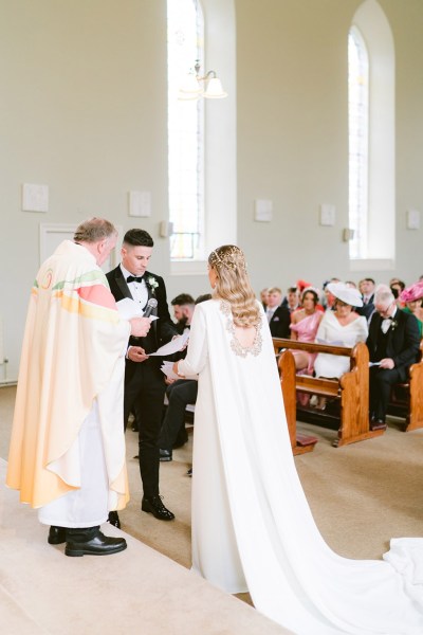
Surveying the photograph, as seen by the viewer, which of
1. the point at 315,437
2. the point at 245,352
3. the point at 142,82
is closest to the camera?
the point at 245,352

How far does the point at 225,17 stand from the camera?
11.2 m

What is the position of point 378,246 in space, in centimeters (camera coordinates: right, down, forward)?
(359, -154, 1480)

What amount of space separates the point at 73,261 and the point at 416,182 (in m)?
13.1

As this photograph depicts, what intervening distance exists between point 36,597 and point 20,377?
3.50 ft

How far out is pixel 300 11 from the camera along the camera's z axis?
474 inches

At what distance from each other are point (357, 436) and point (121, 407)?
3.60m

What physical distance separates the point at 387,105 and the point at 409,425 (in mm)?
9552

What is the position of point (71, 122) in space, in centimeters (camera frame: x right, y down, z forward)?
(-190, -265, 931)

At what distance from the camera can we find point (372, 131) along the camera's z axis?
14.7 metres

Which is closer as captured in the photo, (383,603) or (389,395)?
(383,603)

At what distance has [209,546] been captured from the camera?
3.46 meters

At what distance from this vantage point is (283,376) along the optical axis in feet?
20.0

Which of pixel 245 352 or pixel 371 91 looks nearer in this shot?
pixel 245 352

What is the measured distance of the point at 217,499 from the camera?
3453 mm

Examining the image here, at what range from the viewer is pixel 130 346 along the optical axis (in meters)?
4.13

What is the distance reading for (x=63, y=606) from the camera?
296 centimetres

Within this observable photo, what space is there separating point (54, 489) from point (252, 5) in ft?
33.3

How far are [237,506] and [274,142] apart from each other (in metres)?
9.50

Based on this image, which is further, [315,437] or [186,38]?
[186,38]

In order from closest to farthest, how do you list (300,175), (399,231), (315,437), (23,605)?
(23,605), (315,437), (300,175), (399,231)

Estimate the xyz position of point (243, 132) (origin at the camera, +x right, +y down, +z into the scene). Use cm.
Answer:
(54, -308, 1146)

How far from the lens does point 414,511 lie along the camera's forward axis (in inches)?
184
